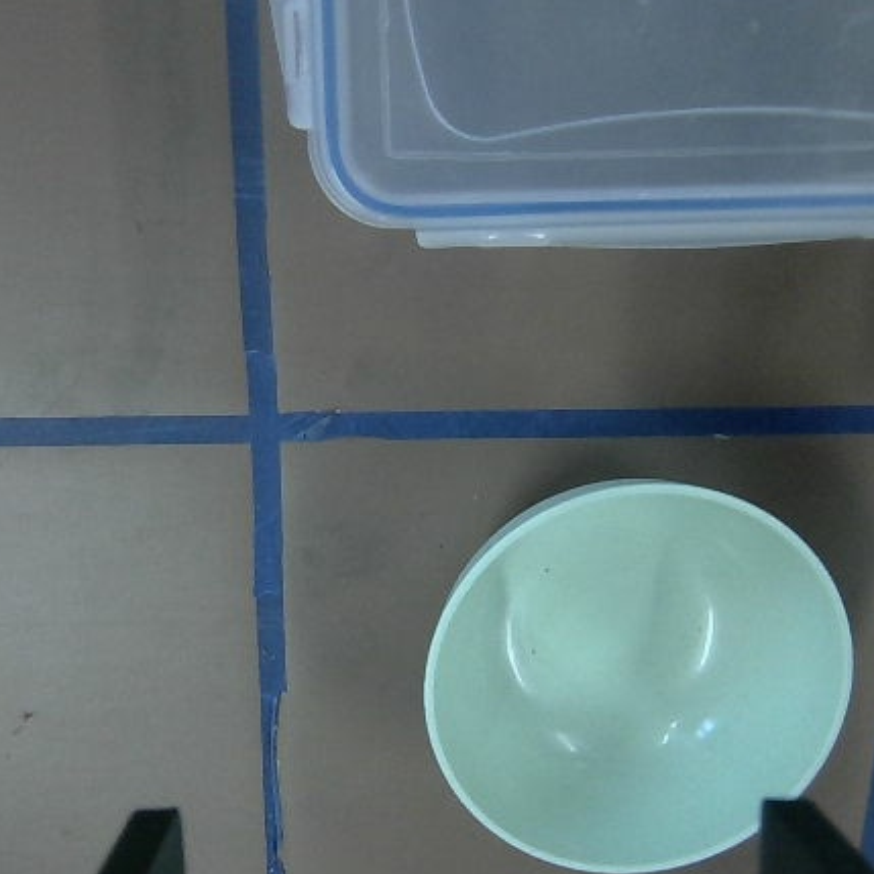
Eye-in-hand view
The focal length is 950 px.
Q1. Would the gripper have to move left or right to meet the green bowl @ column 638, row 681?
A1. Right

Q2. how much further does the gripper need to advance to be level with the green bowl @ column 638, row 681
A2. 189 millimeters

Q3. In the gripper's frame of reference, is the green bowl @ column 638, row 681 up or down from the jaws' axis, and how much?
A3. 37 millimeters down

